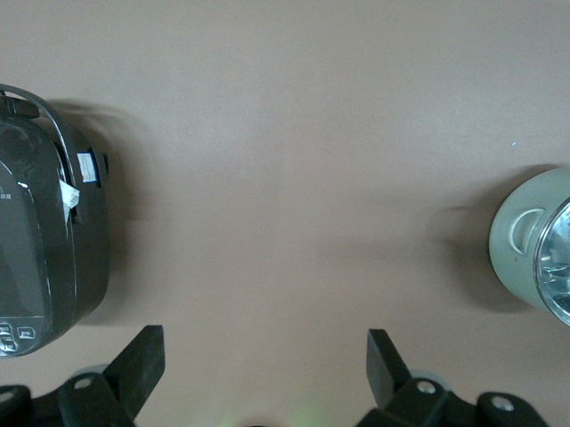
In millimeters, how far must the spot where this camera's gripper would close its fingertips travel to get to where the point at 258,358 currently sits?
555

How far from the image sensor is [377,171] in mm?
606

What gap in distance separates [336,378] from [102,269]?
18.82 inches

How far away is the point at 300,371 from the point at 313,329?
93 mm

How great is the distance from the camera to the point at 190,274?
2.121ft

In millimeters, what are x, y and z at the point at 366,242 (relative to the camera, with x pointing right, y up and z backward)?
(143, -46, -628)

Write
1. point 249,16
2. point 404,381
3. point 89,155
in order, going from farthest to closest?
point 249,16 > point 89,155 > point 404,381

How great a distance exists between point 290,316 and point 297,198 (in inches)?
8.86

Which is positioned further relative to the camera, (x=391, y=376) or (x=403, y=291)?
(x=403, y=291)

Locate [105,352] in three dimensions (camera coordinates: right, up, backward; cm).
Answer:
(-36.1, -26.9, -67.8)

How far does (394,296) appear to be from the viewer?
0.644 meters

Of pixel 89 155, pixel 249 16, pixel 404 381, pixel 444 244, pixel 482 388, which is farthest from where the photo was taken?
pixel 482 388

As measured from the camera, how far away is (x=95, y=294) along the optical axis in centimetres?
56.8

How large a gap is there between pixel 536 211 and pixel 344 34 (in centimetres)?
40.4

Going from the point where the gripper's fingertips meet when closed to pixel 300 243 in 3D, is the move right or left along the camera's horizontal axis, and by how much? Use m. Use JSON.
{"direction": "right", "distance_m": 0.034}

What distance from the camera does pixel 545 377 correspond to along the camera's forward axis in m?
0.666

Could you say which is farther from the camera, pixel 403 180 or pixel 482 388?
pixel 482 388

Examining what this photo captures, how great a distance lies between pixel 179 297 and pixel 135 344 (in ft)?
1.817

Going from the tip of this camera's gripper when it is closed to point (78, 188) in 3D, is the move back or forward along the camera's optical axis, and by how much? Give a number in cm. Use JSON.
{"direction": "forward", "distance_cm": 31.9}

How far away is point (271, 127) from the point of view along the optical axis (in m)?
0.597

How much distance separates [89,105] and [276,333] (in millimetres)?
533

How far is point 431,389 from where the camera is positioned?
0.103m

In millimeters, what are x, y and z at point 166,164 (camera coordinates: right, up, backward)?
(-216, 95, -612)

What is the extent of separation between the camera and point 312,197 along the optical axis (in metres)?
0.615

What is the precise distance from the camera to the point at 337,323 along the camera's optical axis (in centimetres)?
65.6

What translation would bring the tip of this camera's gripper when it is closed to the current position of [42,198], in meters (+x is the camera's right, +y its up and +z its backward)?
(-0.310, 0.086, -0.283)

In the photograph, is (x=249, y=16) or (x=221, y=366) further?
(x=221, y=366)
